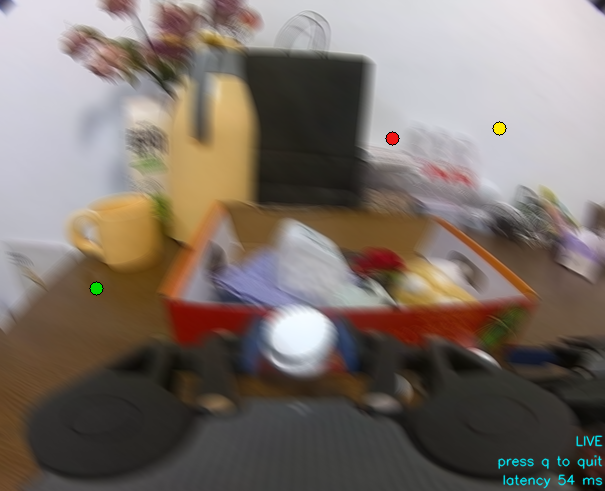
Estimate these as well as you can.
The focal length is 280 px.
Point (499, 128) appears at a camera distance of 22.4 in.
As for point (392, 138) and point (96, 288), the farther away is point (392, 138).
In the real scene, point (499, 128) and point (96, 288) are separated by 36.3 in, point to point.
